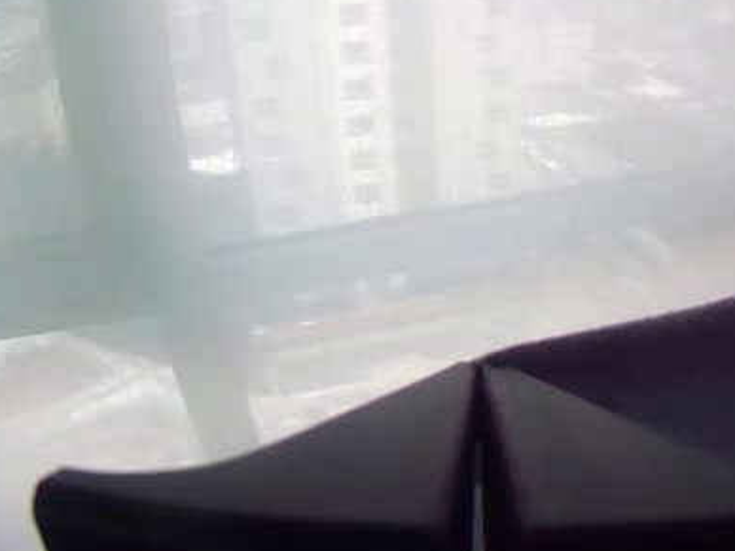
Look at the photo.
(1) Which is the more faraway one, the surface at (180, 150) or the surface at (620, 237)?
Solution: the surface at (620, 237)
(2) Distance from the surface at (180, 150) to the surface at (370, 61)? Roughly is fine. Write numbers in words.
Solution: nine inches
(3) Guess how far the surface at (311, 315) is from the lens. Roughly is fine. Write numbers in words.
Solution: thirty-four inches
